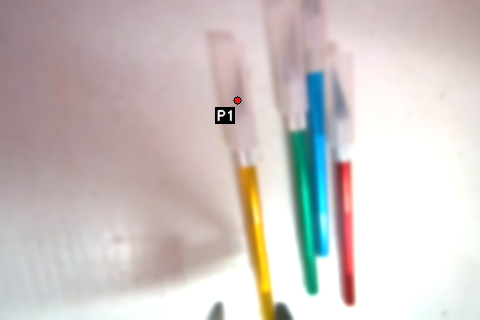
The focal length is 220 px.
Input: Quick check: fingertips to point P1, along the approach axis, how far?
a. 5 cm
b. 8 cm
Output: a
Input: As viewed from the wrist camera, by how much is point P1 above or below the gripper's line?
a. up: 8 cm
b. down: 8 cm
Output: a
